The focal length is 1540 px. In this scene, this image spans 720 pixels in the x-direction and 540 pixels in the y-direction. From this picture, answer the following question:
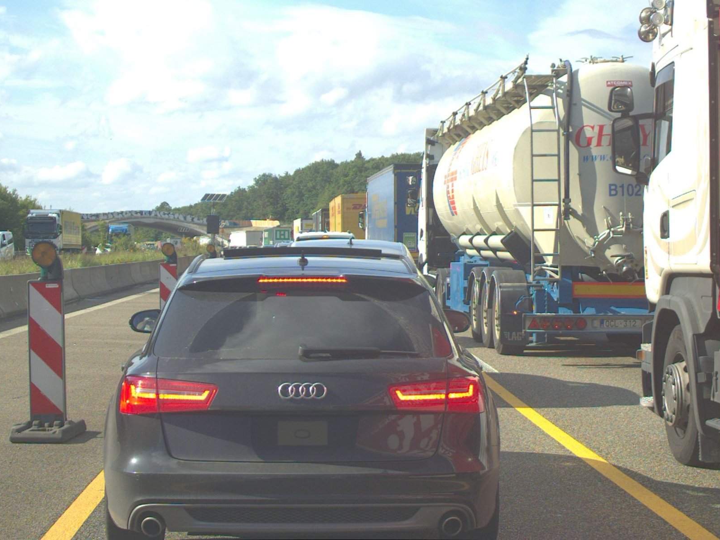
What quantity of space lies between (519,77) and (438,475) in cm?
1452

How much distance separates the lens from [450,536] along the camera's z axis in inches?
259

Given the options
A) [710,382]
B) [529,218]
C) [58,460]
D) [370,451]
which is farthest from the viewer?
[529,218]

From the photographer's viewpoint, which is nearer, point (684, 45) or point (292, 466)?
point (292, 466)

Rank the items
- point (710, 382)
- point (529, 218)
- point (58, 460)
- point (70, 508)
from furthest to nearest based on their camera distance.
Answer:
point (529, 218) > point (58, 460) > point (710, 382) > point (70, 508)

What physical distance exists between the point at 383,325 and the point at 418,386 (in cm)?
30

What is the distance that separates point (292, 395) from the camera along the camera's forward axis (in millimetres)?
6479

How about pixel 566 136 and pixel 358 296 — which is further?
pixel 566 136

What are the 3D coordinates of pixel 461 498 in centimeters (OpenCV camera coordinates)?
(43, 96, 651)

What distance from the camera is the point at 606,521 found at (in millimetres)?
8552

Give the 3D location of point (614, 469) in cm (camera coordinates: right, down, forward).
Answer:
(174, 135, 1058)

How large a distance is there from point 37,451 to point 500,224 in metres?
13.1

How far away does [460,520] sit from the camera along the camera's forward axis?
21.1 ft

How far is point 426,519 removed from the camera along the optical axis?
643 centimetres

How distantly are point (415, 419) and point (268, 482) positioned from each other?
2.21 feet

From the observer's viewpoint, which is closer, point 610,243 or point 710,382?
point 710,382

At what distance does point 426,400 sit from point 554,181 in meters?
12.2

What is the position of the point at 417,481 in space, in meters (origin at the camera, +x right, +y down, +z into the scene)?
(0.24, 0.88, 6.47)

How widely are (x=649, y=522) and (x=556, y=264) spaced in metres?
12.2

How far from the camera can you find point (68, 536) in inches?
311

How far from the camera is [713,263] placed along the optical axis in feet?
32.1

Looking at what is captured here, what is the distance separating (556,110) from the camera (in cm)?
1885

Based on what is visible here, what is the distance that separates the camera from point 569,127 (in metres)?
18.8
